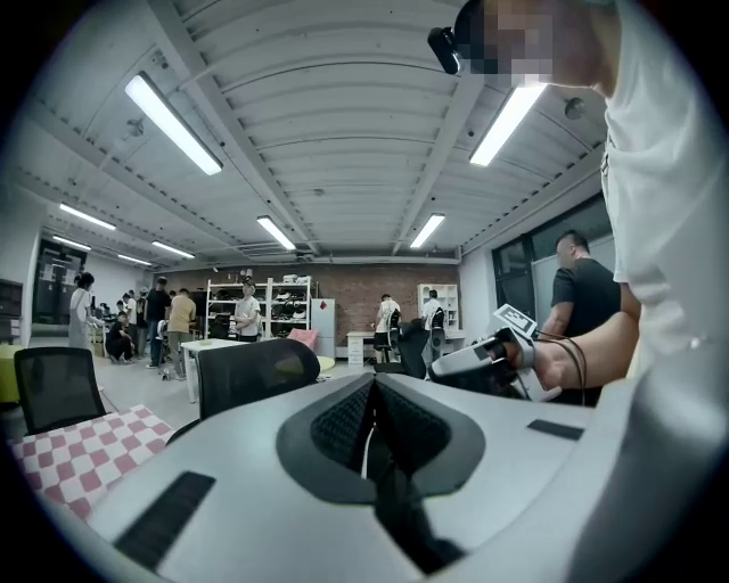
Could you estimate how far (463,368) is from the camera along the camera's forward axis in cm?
18.3

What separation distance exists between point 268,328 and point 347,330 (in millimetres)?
1913

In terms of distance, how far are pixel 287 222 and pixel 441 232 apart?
3.160 metres

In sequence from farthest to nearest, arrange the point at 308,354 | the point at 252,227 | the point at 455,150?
the point at 252,227 > the point at 455,150 > the point at 308,354

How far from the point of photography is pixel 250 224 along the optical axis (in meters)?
2.924

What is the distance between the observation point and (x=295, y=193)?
86.57 inches

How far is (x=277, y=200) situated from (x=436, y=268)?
3991mm

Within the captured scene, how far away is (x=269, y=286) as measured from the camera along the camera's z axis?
12.117 feet

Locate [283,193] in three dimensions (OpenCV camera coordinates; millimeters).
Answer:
(-1204, -1394, 2134)

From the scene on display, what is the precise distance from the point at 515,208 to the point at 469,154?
165.7cm

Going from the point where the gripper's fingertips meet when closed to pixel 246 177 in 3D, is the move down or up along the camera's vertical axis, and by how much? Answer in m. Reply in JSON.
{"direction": "up", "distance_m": 1.347}

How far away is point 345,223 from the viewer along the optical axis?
3.204m

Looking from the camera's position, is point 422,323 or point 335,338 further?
point 335,338

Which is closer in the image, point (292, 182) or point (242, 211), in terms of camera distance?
point (292, 182)

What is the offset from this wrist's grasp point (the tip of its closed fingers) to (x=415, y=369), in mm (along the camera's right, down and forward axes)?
(472, 743, 1492)

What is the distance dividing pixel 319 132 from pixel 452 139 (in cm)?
124.3

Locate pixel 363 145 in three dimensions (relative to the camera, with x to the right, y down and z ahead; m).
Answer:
(-0.034, -1.506, 1.475)

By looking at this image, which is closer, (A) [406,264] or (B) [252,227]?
(B) [252,227]

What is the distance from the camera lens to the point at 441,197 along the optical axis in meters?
2.317

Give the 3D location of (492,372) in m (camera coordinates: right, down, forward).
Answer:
(0.172, 0.114, 0.192)

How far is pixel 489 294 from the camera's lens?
3310 mm

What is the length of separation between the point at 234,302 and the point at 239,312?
1.986 m

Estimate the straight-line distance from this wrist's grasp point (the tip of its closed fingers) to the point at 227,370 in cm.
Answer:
34.7

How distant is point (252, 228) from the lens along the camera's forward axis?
10.043 ft

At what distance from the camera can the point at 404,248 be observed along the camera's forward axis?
4222 millimetres

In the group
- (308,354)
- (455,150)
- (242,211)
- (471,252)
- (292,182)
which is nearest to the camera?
(308,354)

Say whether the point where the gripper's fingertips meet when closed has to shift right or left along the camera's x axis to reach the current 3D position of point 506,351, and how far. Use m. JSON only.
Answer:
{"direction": "right", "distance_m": 0.182}
